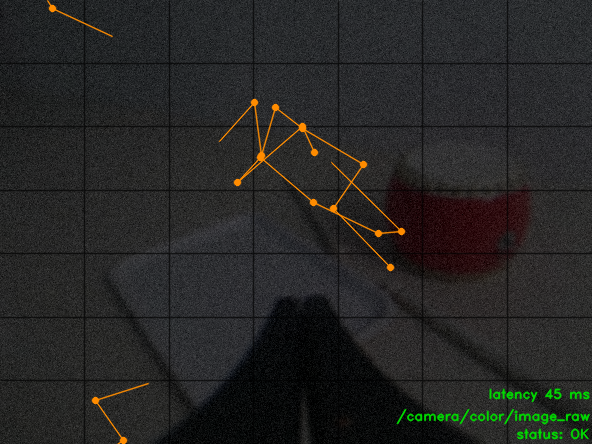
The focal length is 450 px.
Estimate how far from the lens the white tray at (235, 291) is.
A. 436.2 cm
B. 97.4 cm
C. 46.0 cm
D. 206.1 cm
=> C. 46.0 cm
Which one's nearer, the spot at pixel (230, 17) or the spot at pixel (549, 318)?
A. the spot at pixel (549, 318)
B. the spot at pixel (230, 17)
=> A. the spot at pixel (549, 318)
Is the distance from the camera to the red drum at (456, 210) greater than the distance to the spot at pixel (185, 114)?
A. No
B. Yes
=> A. No
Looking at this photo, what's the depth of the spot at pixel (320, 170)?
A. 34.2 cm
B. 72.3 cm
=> B. 72.3 cm
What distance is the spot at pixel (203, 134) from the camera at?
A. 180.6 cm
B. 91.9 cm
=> B. 91.9 cm
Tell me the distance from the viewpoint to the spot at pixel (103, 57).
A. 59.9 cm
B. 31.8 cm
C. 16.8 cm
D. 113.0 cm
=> D. 113.0 cm
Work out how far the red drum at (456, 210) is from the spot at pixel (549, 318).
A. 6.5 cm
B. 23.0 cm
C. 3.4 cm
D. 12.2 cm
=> D. 12.2 cm
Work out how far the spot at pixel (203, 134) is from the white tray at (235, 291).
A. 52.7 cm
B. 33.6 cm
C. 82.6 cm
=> A. 52.7 cm
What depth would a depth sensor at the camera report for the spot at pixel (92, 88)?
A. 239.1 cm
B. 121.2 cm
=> B. 121.2 cm
